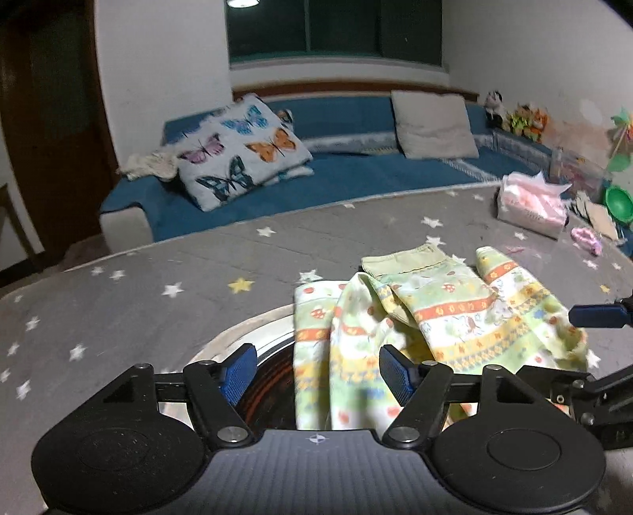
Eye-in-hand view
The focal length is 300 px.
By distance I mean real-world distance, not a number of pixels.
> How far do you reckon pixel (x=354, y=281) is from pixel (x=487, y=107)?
approx. 8.4 feet
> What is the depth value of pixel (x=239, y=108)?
approx. 4.3 feet
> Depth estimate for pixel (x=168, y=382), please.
approx. 0.3 feet
